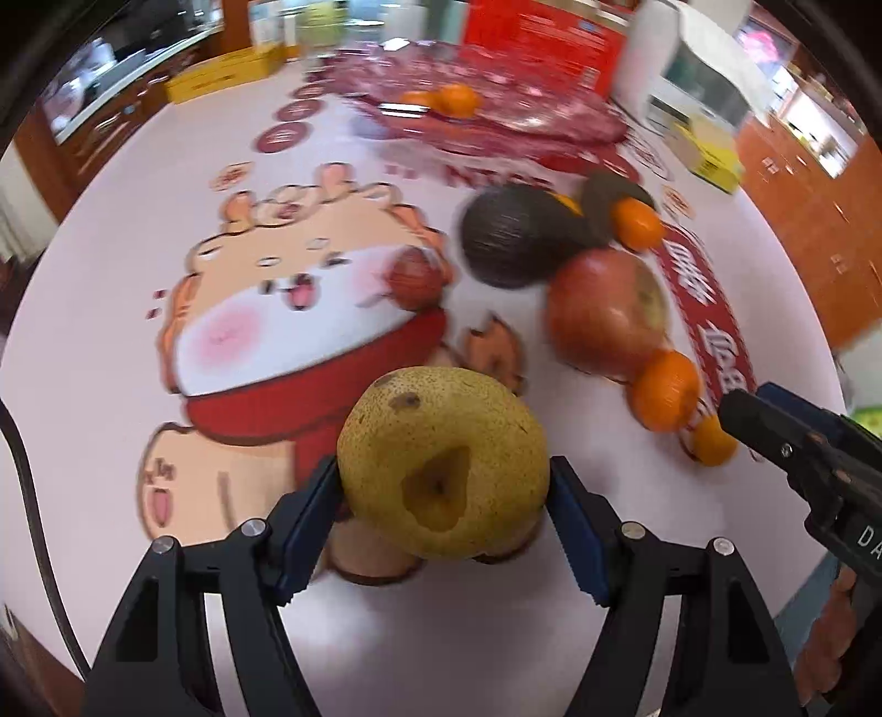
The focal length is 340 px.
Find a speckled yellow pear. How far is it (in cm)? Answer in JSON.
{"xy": [442, 456], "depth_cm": 9.3}
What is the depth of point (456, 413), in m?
0.095
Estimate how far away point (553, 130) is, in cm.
26.0
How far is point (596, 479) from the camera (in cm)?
15.5
